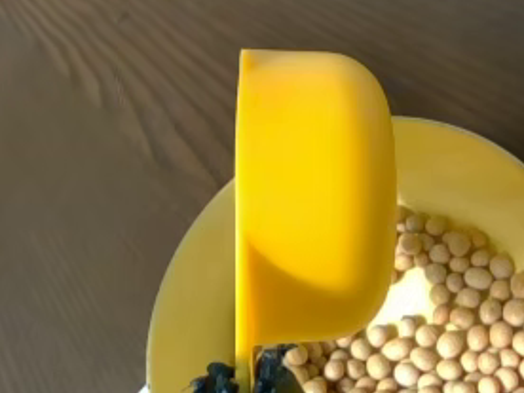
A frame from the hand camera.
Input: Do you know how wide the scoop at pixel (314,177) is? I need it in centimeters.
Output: 2.9 centimeters wide.
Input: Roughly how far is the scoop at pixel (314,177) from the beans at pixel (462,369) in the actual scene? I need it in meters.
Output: Roughly 0.097 meters.
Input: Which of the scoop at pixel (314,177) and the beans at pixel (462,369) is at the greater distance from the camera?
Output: the beans
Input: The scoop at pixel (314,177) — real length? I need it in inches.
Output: Around 2.2 inches, longest side.
